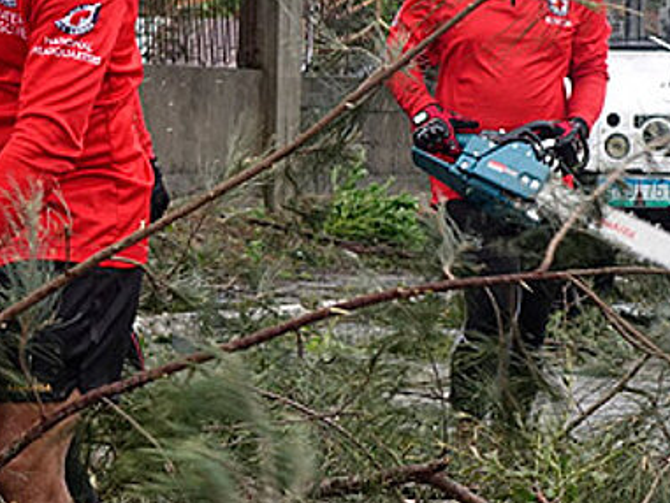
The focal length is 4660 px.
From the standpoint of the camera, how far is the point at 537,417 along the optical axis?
32.2ft

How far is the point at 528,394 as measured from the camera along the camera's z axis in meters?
9.83

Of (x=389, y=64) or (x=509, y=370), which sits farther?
(x=509, y=370)

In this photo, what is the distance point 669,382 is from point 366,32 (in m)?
0.90

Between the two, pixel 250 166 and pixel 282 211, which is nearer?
pixel 250 166

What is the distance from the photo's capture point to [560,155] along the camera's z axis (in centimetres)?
1314

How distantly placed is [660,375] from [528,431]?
0.98 metres

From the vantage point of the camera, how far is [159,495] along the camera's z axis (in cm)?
712

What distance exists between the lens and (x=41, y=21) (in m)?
8.38

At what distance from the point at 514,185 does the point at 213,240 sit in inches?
79.4

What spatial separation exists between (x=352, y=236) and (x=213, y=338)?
3.91 ft

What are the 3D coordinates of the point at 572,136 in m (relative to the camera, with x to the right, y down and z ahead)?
(0.69, -0.33, 13.46)

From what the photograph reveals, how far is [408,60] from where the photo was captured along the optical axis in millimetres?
7512

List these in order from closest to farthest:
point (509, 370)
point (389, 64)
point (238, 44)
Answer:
point (389, 64) → point (509, 370) → point (238, 44)

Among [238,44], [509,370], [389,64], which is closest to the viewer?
[389,64]

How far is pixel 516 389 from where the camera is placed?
9856 millimetres

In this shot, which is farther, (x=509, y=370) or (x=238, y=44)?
(x=238, y=44)

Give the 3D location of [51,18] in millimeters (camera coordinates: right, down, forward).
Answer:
(-507, -417, 8347)

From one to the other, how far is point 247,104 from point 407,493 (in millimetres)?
22698

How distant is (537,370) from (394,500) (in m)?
1.16

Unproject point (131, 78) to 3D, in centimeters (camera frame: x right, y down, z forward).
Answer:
(-39, -33, 884)

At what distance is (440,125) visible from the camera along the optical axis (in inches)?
509

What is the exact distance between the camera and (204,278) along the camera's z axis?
9.94 m
